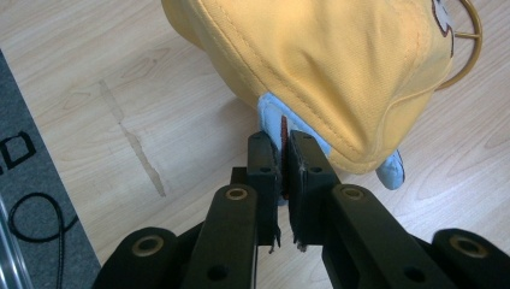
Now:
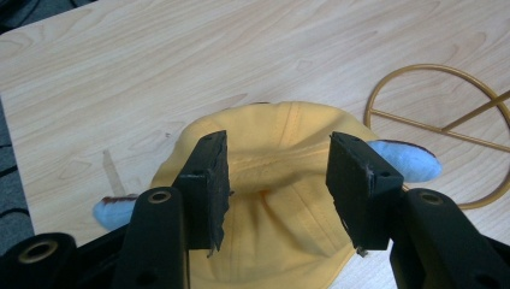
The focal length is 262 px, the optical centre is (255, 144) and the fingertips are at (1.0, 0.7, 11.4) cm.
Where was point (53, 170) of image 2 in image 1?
[57, 103]
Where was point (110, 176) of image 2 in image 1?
[112, 110]
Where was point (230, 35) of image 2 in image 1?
out of view
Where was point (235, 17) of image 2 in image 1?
out of view
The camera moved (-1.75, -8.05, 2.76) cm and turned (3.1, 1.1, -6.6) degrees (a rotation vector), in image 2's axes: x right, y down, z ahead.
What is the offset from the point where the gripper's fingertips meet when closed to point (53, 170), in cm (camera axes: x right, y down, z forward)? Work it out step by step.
Same point in image 1: (57, 103)
Lens distortion: small
Corrected for the turn = (57, 103) rotated by (-3.1, -1.1, 6.6) degrees = (56, 94)
Parallax in y = 94 − 170 = -76 px
Pixels from centre = 94 − 144 = -50 px
Depth = (focal length × move down − pixels from centre × move ahead) ÷ parallax = (262 × (-8.05) − (-50) × 2.76) ÷ (-76) = (-2109.1 − (-138)) ÷ (-76) = -1971.1 ÷ (-76) = 25.9 cm
Right of the camera ≈ -20.2 cm
Down from the camera ≈ 2.5 cm
From the fingertips = (right, down, depth) − fingertips = (-20.2, 2.5, 25.9) − (1.0, 0.7, 11.4) = (-21.2, 1.8, 14.5) cm
Would closing now pinch that exact spot? no
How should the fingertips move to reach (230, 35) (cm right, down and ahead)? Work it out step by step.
Same point in image 1: out of view, so can't triangulate
Depth by eye ≈ 30.6 cm
Right of the camera = (x − centre x) × depth ÷ focal length = (230 − 255) × 30.6 ÷ 262 = -2.9 cm
Down from the camera = (y − centre y) × depth ÷ focal length = (35 − 144) × 30.6 ÷ 262 = -12.7 cm
From the fingertips = (right, down, depth) − fingertips = (-2.9, -12.7, 30.6) − (1.0, 0.7, 11.4) = (-3.9, -13.4, 19.2) cm
Would closing now pinch that exact spot? no
